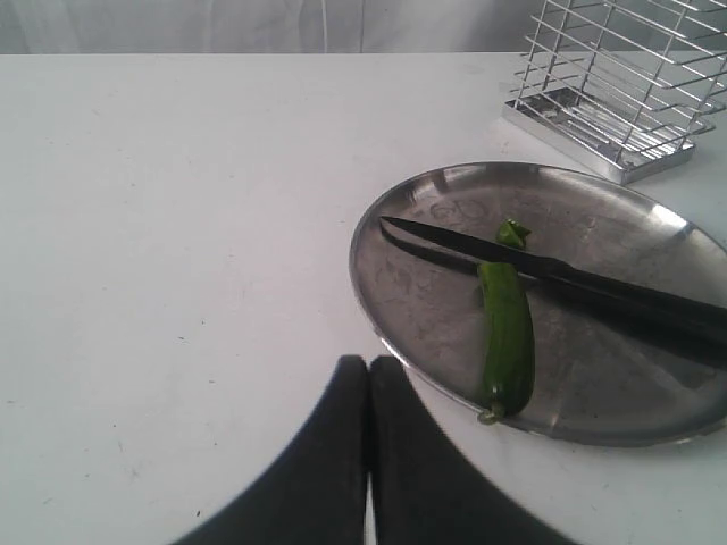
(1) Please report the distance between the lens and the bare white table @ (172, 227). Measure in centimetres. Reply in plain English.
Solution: The distance between the lens and the bare white table @ (172, 227) is 39.8 centimetres.
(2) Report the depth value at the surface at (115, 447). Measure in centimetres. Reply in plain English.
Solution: From the viewpoint of this photo, the surface at (115, 447) is 26.1 centimetres away.
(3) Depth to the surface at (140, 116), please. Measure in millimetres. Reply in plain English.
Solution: From the lens, the surface at (140, 116) is about 535 millimetres away.
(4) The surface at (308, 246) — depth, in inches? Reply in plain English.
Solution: The distance from the camera to the surface at (308, 246) is 15.3 inches.
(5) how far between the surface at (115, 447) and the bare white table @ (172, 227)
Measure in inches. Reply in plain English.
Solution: A straight line from the surface at (115, 447) to the bare white table @ (172, 227) would be 6.9 inches long.
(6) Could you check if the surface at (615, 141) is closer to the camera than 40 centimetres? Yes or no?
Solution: no
